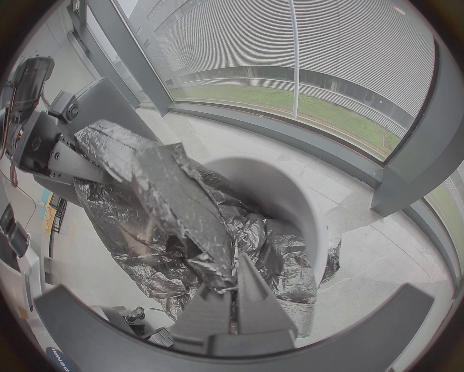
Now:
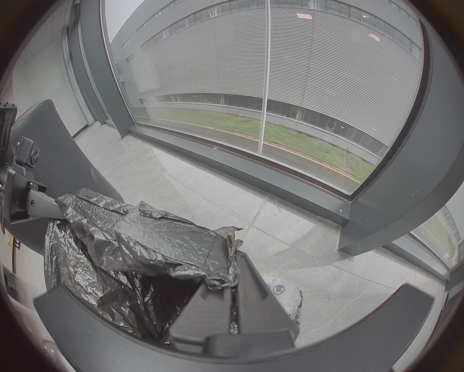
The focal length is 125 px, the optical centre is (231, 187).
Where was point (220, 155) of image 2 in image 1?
[265, 122]
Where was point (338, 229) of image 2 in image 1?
[371, 192]
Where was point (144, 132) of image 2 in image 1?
[185, 108]
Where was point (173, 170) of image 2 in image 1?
[222, 138]
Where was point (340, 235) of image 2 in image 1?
[373, 196]
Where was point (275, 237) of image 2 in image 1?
[317, 191]
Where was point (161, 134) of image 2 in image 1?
[204, 108]
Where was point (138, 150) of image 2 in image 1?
[182, 124]
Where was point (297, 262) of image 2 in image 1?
[336, 214]
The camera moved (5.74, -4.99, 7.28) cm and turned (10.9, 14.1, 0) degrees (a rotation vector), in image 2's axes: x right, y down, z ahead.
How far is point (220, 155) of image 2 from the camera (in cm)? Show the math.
Match in image 1: (265, 122)
Lens distortion: too large to triangulate
Depth: about 44.6 cm
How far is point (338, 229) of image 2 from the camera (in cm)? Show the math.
Match in image 1: (371, 192)
Lens distortion: too large to triangulate
Depth: about 29.0 cm
